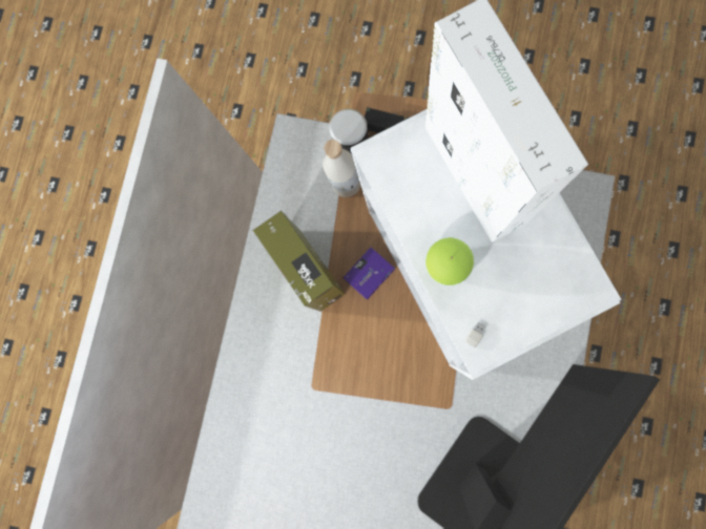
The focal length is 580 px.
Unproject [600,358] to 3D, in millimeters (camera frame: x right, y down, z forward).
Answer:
(855, 324, 1953)

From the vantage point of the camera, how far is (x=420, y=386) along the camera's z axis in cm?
116.0

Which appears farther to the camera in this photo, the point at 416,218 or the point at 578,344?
the point at 578,344

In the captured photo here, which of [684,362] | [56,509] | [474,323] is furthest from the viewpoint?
[684,362]

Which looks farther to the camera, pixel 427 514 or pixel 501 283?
pixel 427 514

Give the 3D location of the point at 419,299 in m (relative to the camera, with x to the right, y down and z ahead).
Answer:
(0.138, 0.072, 1.177)

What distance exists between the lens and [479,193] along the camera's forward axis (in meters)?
0.706

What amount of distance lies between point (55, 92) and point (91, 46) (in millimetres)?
228

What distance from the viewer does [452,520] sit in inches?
43.81

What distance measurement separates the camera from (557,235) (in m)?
0.771

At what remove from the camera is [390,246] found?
1.197m

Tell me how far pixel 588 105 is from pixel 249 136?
1256 mm

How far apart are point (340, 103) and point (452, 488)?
149.0 cm

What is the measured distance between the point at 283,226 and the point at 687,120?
1.729 m

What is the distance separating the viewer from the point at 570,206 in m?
1.180

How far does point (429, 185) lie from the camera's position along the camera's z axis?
0.796m

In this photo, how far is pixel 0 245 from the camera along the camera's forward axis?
2.209m
